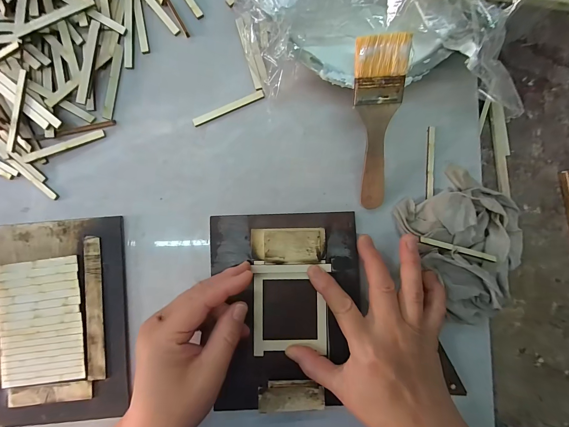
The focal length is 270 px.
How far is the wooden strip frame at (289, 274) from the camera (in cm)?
26.5
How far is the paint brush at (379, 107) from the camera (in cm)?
24.7
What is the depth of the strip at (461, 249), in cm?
26.5
